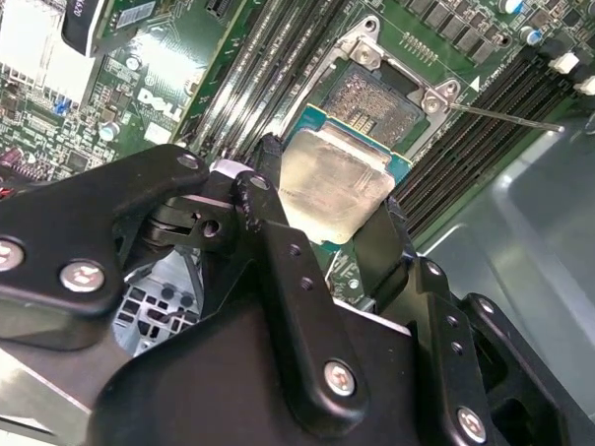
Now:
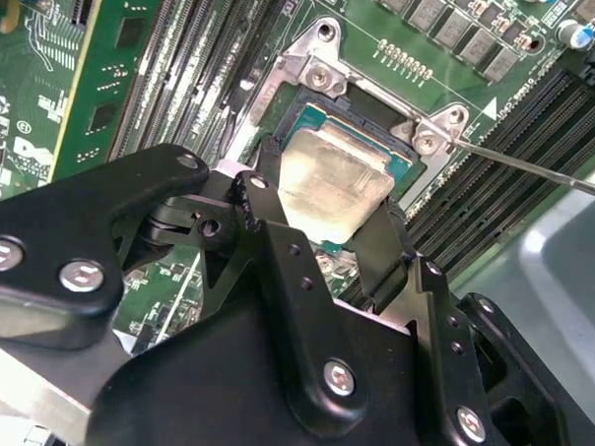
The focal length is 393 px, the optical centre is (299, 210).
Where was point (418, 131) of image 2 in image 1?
[426, 96]
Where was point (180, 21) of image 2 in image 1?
[275, 13]
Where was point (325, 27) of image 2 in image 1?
[369, 22]
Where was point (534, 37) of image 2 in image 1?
[505, 36]
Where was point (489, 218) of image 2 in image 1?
[471, 163]
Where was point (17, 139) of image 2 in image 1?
[142, 89]
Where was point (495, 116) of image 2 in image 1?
[477, 89]
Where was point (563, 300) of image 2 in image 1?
[519, 217]
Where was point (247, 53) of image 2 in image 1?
[317, 37]
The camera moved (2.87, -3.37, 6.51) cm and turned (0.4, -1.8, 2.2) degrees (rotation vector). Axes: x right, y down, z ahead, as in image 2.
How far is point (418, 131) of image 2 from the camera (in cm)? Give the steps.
Match in image 1: (426, 96)
Lens distortion: small
Corrected for the turn = (426, 96) rotated by (-0.4, 1.8, -2.2) degrees = (435, 93)
Disparity in y = 93 − 131 = -38 px
Pixels from centre = 93 − 210 = -117 px
Depth = (focal length × move down − pixels from centre × move ahead) ÷ disparity = (393 × (-3.37) − (-117) × 6.51) ÷ (-38) = (-1324.41 − (-761.67)) ÷ (-38) = -562.74 ÷ (-38) = 14.8 cm
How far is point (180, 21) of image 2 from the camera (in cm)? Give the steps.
Match in image 1: (275, 13)
Lens distortion: small
Corrected for the turn = (275, 13) rotated by (-0.4, 1.8, -2.2) degrees = (280, 18)
Disparity in x = 280 − 180 = 100 px
Pixels from centre = 280 − 299 = -19 px
Depth = (focal length × move right − pixels from centre × move ahead) ÷ disparity = (393 × 2.87 − (-19) × 6.51) ÷ 100 = (1127.91 − (-123.69)) ÷ 100 = 1251.6 ÷ 100 = 12.5 cm
